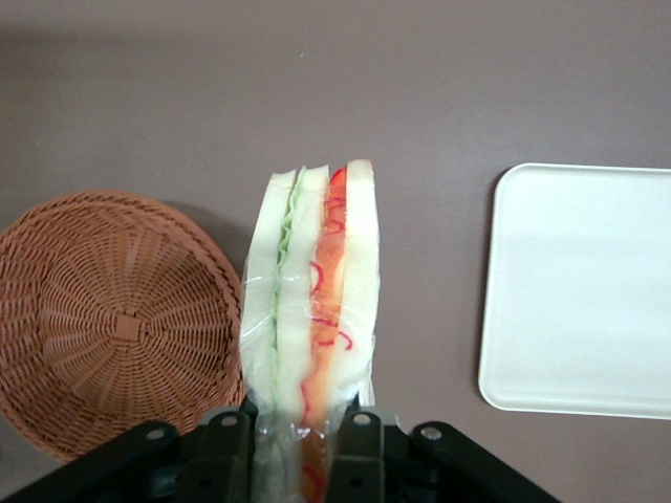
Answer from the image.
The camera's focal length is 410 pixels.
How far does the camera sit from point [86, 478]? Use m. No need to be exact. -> 0.09 m
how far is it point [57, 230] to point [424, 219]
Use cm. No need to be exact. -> 38 cm
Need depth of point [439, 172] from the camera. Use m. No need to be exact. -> 0.43 m
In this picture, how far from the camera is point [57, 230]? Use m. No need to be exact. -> 0.41 m
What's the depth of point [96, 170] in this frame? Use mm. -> 440 mm
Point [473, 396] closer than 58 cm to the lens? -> yep
